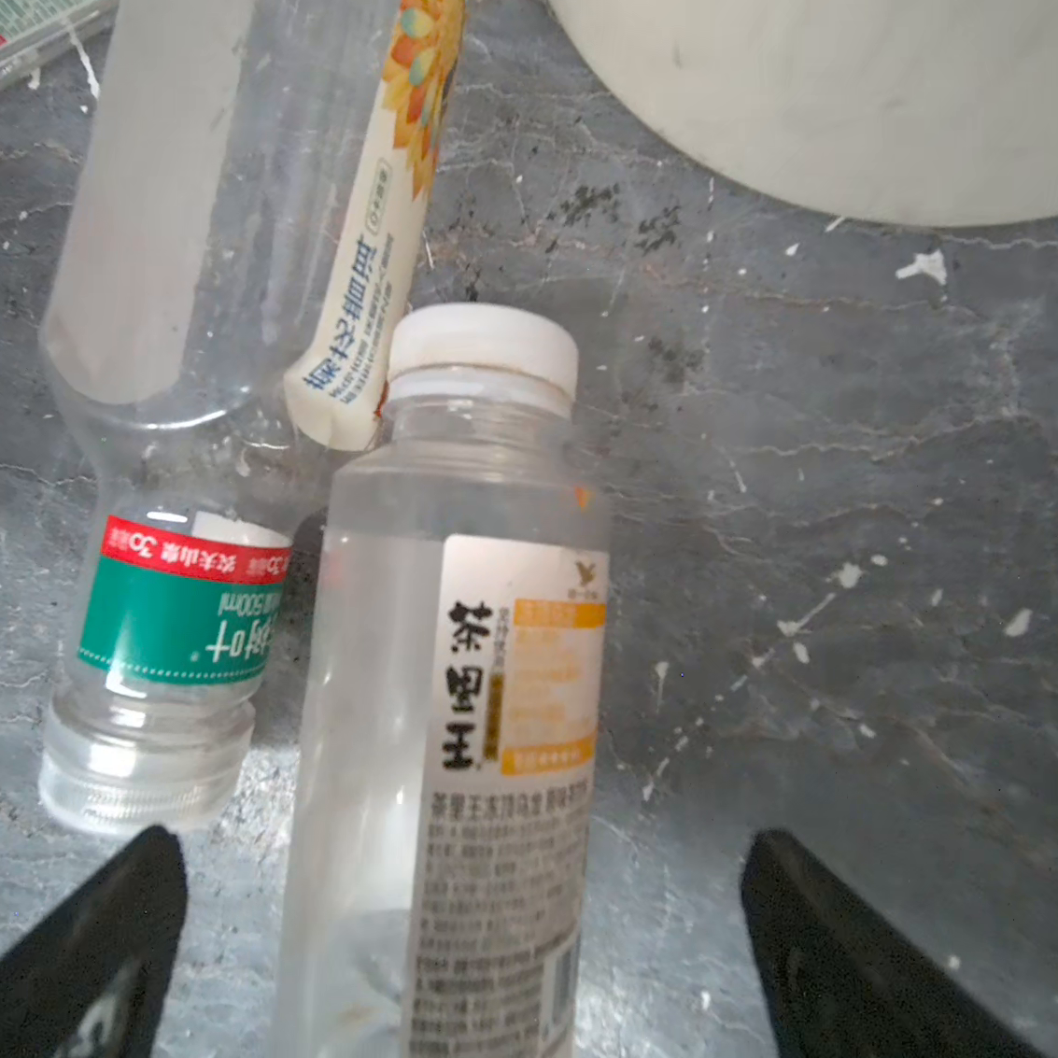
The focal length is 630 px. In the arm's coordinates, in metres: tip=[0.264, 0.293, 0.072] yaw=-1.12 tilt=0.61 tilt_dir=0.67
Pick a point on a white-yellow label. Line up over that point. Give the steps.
White-yellow label: at (453, 713)
Where the gripper would land: (463, 845)
Offset right in the image ≈ -0.002 m
Offset up in the image ≈ 0.020 m
Image right, in the arm's axes = (cos(yaw), sin(yaw)) = (cos(-1.12), sin(-1.12)) = (0.436, -0.900)
Image up, in the arm's axes = (-sin(yaw), cos(yaw)) = (0.900, 0.436)
Move = offset right * image right + offset up * image up = -0.002 * (0.436, -0.900) + 0.020 * (0.900, 0.436) = (0.017, 0.011) m
Goal = tip + move = (0.264, 0.293) + (0.017, 0.011) = (0.281, 0.304) m
Distance to move = sqrt(0.017^2 + 0.011^2) = 0.02025 m
Lined up before the move (within 0.02 m)? 0.02025 >= 0.02, so no
